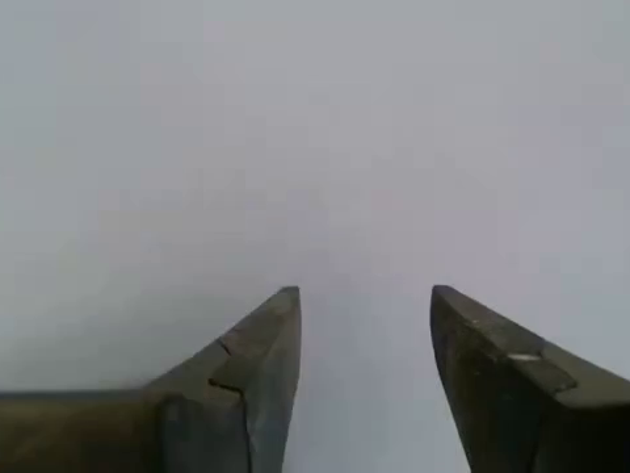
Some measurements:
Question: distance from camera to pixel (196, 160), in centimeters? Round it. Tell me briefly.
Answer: The camera sees pixel (196, 160) at a depth of 19 centimeters.

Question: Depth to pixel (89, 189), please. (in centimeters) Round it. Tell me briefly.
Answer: Relative to the camera, pixel (89, 189) sits at a depth of 18 centimeters.

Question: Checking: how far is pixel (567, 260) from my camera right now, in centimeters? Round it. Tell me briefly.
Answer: Pixel (567, 260) has a depth from the camera of 20 centimeters.

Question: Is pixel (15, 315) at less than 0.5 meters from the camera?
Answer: yep

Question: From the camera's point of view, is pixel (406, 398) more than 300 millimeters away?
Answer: nope

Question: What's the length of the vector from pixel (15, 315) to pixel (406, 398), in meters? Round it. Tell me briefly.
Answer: As the crow flies, pixel (15, 315) to pixel (406, 398) is 0.18 meters.

